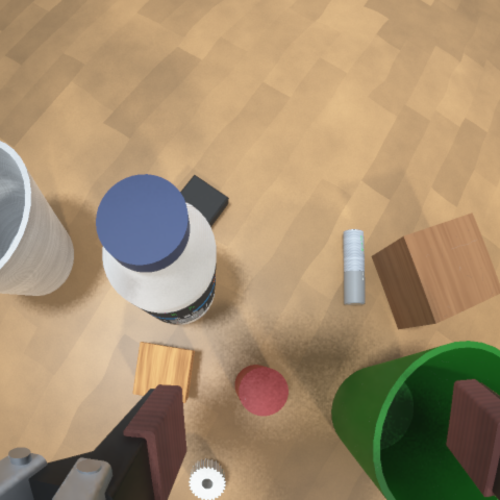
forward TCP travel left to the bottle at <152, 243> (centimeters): 2
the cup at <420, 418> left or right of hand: right
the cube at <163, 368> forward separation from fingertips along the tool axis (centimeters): 12
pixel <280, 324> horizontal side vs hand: left
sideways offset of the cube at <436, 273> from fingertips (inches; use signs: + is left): -3
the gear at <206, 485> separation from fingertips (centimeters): 17
